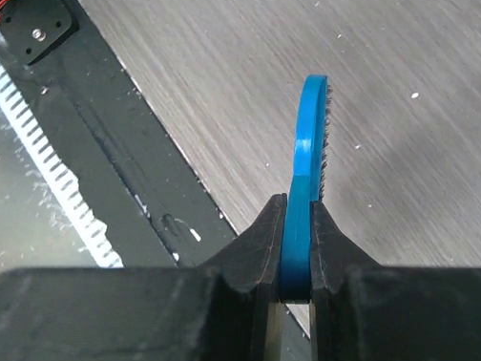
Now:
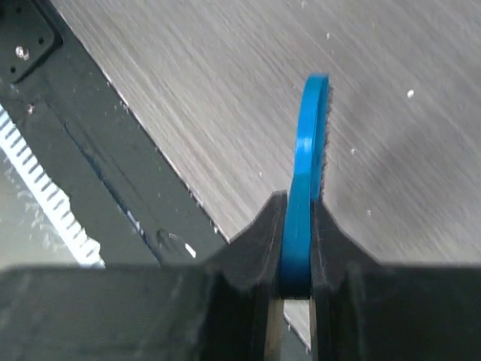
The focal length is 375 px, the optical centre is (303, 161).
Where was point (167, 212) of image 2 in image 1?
[174, 197]
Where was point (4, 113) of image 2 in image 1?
[17, 92]
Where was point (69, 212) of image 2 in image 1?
[77, 193]
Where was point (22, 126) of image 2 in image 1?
[34, 106]
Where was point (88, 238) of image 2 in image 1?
[95, 219]
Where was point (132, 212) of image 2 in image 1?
[139, 195]
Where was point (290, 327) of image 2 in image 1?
[291, 314]
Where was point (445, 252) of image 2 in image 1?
[439, 247]
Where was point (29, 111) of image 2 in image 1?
[42, 92]
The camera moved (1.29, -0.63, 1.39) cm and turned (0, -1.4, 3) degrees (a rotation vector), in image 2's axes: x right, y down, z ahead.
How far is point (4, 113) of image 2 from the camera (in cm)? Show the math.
In image 1: (17, 92)
Lens distortion: too large to triangulate
Depth by eye: about 35.7 cm
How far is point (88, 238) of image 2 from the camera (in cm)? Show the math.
In image 1: (95, 219)
Lens distortion: small
With the camera's turn undone = (95, 219) rotated by (0, 1.4, -3) degrees = (110, 229)
Parallax in x = 110 - 88 = 22 px
Pixels from centre = 110 - 303 = -193 px
Depth = (focal length * move right - pixels from centre * move ahead) / parallax = (375 * 1.29 - (-193) * 1.39) / 22 = (483.75 - (-268.27)) / 22 = 752.02 / 22 = 34.2 cm
